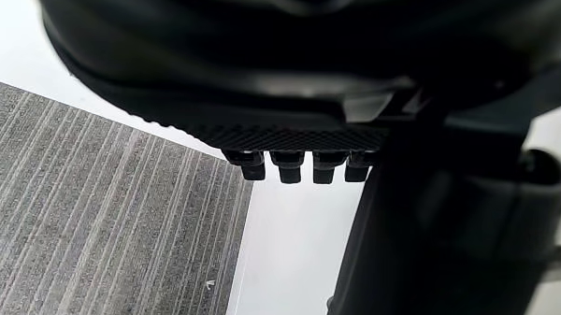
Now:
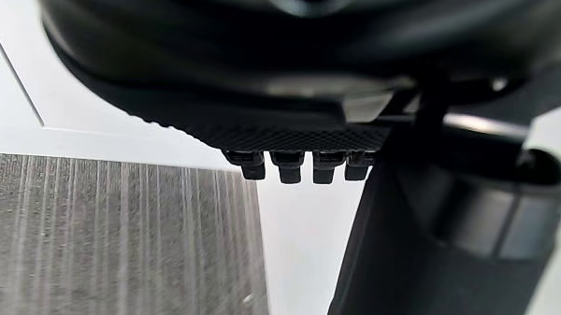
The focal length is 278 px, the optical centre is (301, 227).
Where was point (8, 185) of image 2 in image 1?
[27, 120]
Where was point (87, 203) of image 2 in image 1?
[89, 153]
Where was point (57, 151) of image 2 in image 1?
[79, 103]
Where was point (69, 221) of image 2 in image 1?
[67, 165]
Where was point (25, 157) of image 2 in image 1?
[51, 101]
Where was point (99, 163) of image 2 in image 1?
[114, 123]
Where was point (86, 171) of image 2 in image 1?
[99, 127]
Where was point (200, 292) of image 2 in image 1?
[165, 263]
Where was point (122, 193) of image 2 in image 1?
[124, 154]
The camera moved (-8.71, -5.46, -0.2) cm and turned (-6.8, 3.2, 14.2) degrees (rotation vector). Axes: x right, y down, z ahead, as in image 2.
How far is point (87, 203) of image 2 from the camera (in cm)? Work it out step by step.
Same point in image 1: (89, 153)
Lens distortion: small
Corrected for the turn = (89, 153) rotated by (6.8, -3.2, -14.2) degrees = (40, 174)
Parallax in x = 40 - 87 = -47 px
Pixels from centre = 40 - 301 = -261 px
Depth = (focal length * move right - pixels from centre * move ahead) / parallax = (278 * (-8.71) - (-261) * (-0.2)) / (-47) = (-2421.38 - 52.2) / (-47) = -2473.58 / (-47) = 52.6 cm
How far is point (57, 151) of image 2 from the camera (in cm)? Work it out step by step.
Same point in image 1: (79, 103)
Lens distortion: small
Corrected for the turn = (79, 103) rotated by (6.8, -3.2, -14.2) degrees = (9, 122)
Parallax in x = 9 - 57 = -48 px
Pixels from centre = 9 - 301 = -292 px
Depth = (focal length * move right - pixels from centre * move ahead) / parallax = (278 * (-8.71) - (-292) * (-0.2)) / (-48) = (-2421.38 - 58.4) / (-48) = -2479.78 / (-48) = 51.7 cm
